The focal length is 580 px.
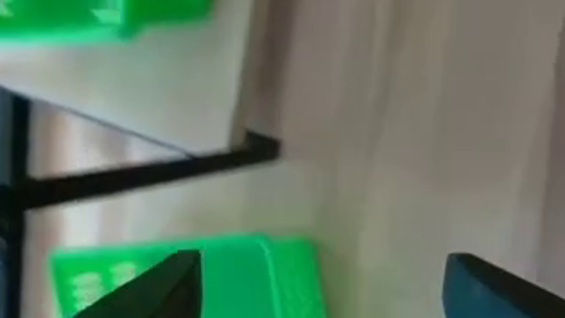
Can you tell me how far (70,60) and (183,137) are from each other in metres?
0.09

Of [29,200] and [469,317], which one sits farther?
[29,200]

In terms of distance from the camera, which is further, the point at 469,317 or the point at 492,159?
the point at 492,159

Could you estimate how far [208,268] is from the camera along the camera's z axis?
0.33 meters

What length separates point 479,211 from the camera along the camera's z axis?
24.8 cm

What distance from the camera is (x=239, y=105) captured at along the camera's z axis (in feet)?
0.84

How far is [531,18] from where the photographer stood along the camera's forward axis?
23.0 cm

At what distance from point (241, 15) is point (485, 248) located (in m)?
0.14

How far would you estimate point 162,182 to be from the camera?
222 mm

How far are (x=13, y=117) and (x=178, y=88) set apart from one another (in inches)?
7.19

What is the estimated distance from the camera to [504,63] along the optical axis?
236 millimetres

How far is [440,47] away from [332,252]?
11.0 cm

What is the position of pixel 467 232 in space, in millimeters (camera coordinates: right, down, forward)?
(80, 32, 251)

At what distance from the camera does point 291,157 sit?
295 mm

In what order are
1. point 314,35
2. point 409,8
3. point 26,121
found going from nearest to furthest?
point 409,8 < point 314,35 < point 26,121

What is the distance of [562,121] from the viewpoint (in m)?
0.23

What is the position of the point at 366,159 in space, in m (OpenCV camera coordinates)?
(0.039, 0.000, 0.273)

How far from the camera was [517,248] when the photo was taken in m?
0.24

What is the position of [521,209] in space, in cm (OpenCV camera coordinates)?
(9.8, 2.1, 23.9)

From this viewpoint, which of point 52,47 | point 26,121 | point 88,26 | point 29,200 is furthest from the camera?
point 26,121

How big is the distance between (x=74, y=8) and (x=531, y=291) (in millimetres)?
272

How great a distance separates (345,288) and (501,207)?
3.41 inches

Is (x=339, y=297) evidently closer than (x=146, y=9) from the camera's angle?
No
